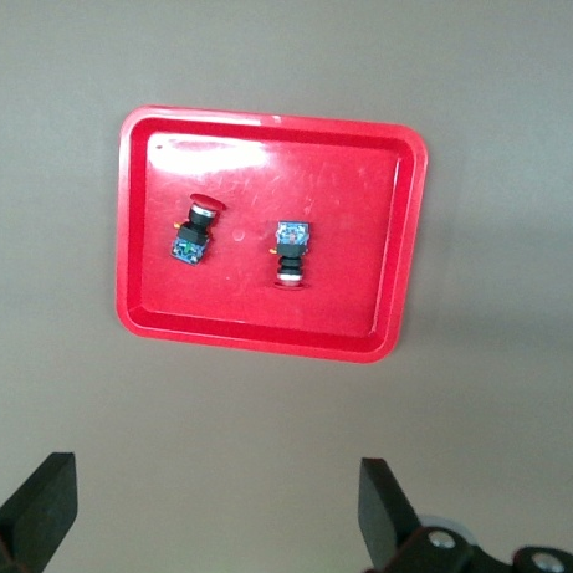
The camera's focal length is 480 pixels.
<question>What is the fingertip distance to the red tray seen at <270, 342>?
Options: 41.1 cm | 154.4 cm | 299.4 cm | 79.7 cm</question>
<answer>41.1 cm</answer>
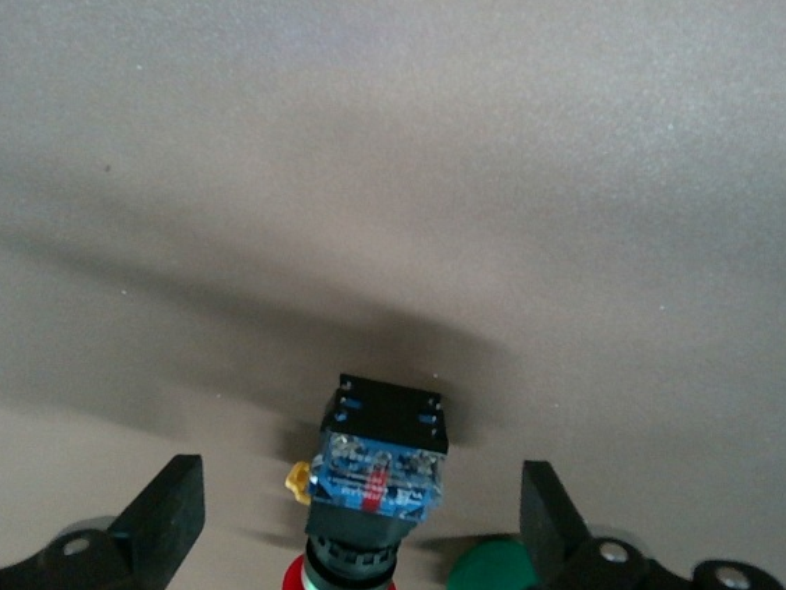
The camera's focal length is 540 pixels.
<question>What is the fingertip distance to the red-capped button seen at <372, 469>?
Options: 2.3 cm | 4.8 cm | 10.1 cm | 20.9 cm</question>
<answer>2.3 cm</answer>
